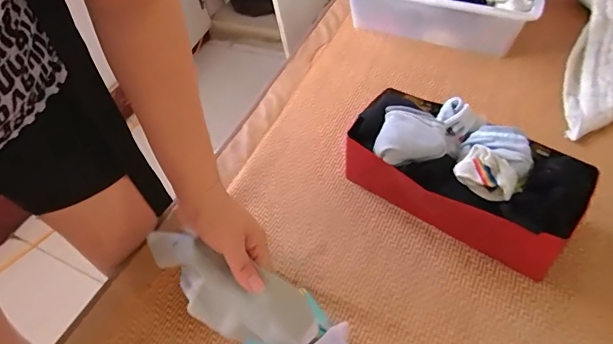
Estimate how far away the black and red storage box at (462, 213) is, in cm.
56.7
